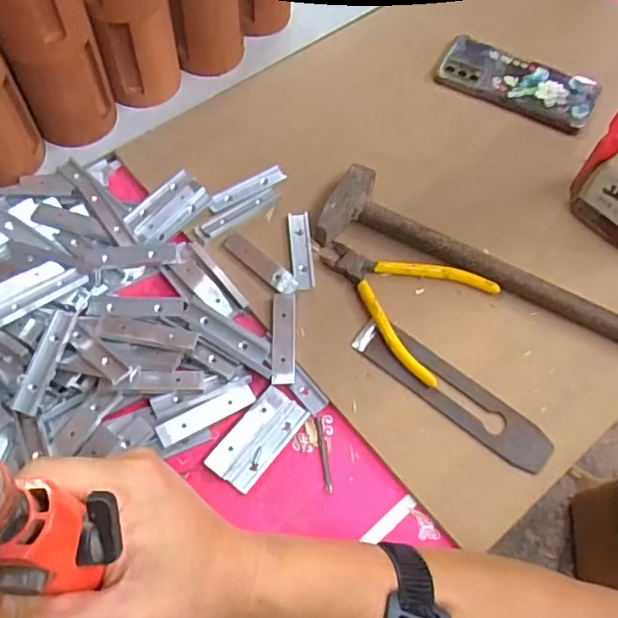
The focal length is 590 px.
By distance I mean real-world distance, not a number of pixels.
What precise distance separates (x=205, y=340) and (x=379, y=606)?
245mm

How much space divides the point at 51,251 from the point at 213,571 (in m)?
0.337

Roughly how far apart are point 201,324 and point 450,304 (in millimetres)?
211

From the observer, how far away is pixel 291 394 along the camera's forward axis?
1.535 ft

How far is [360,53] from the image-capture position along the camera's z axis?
0.631m

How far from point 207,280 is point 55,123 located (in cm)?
20.6

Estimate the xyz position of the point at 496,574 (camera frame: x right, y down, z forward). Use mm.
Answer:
(106, 150, 333)

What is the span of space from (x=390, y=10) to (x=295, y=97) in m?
0.169

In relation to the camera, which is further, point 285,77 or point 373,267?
point 285,77

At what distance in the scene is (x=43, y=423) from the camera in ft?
1.445

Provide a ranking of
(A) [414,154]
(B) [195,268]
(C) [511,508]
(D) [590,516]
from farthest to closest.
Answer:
(D) [590,516]
(A) [414,154]
(B) [195,268]
(C) [511,508]

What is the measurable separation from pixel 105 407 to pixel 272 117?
32.8 centimetres

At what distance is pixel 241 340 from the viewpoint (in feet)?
1.567

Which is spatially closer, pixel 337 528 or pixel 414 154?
pixel 337 528

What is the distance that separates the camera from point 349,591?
0.303 m

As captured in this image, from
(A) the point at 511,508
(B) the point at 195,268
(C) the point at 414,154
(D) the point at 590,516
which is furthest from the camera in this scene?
(D) the point at 590,516

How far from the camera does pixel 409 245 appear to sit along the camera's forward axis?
52.5 centimetres

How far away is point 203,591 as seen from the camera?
27.3 centimetres

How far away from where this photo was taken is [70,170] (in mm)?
542

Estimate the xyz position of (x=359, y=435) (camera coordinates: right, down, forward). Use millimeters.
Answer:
(39, 98, 454)

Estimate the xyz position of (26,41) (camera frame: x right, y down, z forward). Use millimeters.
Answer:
(-223, -211, 463)

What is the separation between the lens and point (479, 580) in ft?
1.078

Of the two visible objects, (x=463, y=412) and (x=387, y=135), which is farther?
(x=387, y=135)
